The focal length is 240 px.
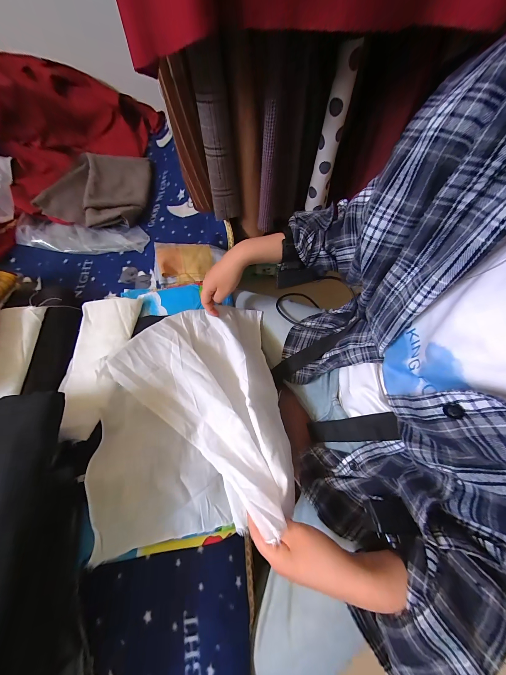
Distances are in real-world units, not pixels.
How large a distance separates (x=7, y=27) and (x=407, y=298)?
1143 mm

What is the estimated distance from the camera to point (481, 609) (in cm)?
20.0

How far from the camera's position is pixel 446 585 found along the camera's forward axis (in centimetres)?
20.9

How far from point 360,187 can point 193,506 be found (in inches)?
28.74

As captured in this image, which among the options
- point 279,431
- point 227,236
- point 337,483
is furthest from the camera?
point 227,236

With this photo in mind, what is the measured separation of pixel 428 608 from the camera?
0.20m

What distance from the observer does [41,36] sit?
610mm

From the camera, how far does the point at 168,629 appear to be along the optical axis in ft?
1.10

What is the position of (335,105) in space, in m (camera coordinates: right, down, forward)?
(0.158, -0.444, 0.465)

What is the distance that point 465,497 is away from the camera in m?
0.20

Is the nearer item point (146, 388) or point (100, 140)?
point (146, 388)

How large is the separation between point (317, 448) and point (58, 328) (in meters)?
0.57

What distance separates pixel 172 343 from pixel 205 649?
0.44 meters

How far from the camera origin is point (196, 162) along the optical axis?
0.51m

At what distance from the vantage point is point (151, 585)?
0.36m

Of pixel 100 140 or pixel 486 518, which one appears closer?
pixel 486 518

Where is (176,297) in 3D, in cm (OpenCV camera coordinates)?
(-17.2, -8.9, 54.8)

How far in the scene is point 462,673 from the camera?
189mm

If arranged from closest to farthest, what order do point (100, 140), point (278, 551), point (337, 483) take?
point (278, 551) < point (337, 483) < point (100, 140)

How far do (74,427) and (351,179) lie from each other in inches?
29.67

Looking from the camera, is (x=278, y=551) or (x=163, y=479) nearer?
(x=278, y=551)

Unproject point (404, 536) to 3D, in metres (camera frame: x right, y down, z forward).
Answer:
(0.161, 0.212, 0.259)

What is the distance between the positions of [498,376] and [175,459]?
402 millimetres
